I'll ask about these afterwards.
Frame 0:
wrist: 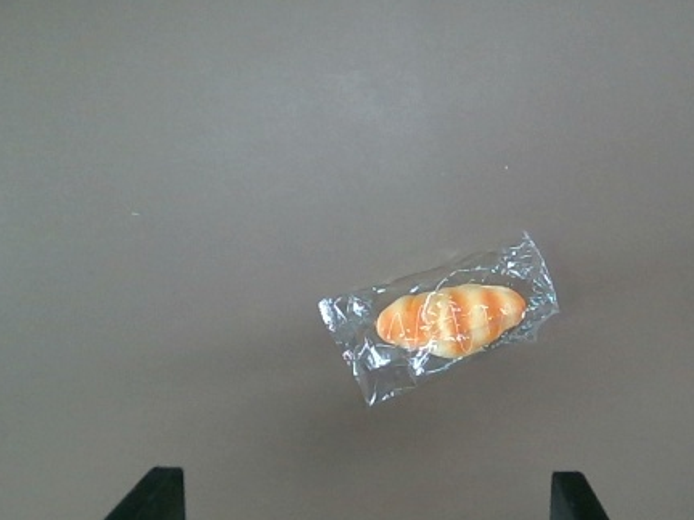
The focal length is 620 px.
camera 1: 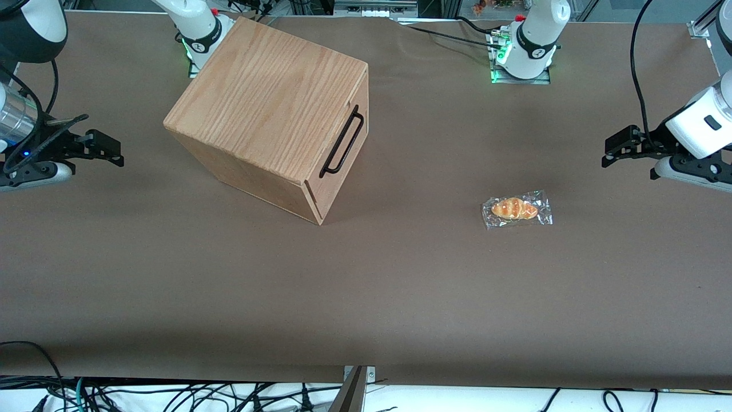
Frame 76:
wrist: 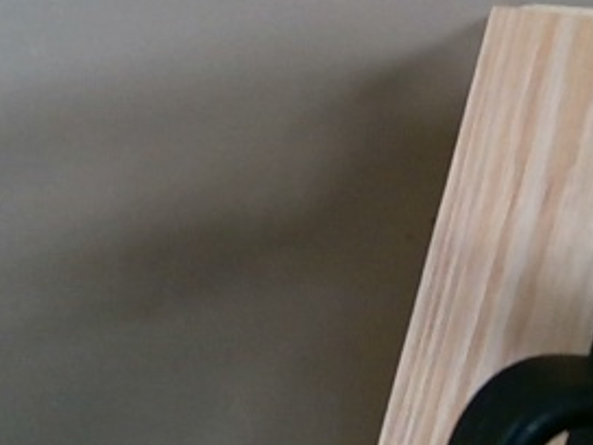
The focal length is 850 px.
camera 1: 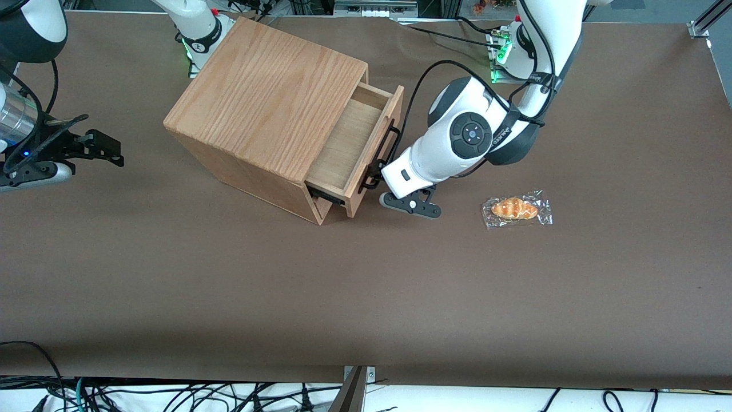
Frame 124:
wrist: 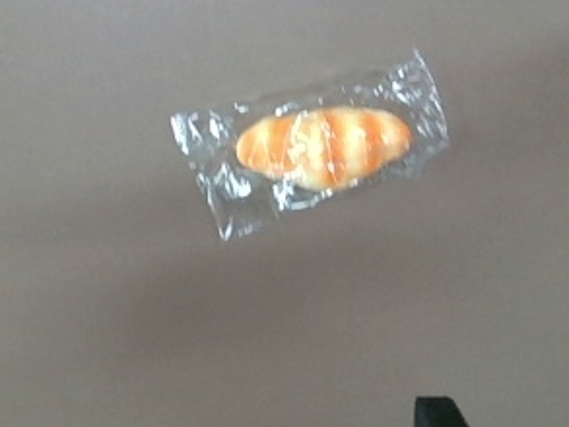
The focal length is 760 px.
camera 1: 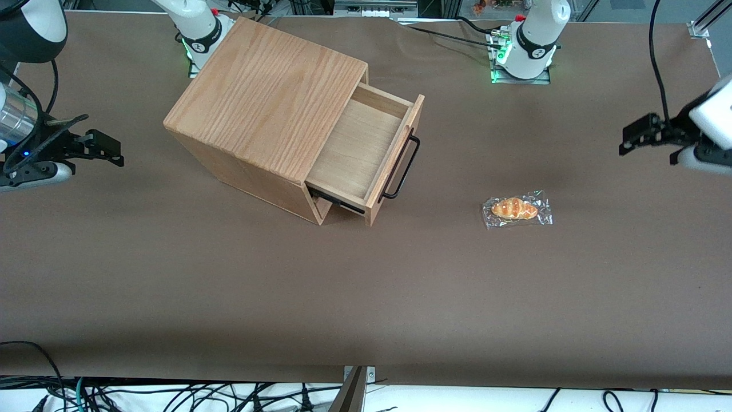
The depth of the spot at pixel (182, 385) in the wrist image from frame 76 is 40.0 cm.
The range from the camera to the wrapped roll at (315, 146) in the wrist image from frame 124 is 57.8 cm.
